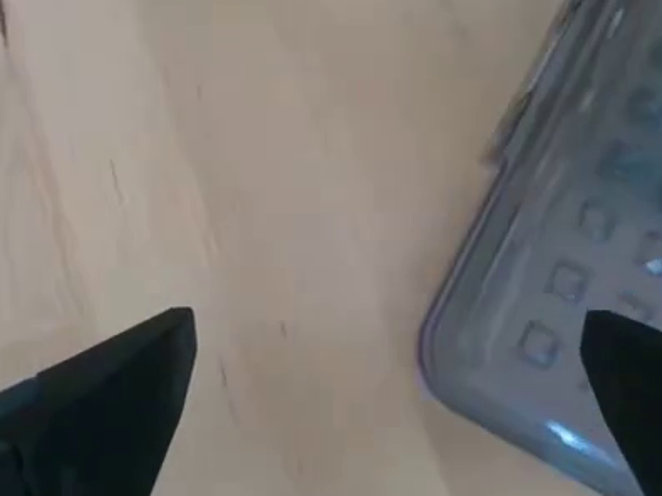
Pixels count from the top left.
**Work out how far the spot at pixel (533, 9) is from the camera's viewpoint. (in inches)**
Close to 8 inches.

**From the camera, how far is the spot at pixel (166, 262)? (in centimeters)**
19 centimeters, roughly.

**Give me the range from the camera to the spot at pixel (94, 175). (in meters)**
About 0.19 meters.

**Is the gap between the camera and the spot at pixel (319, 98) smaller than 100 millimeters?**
no

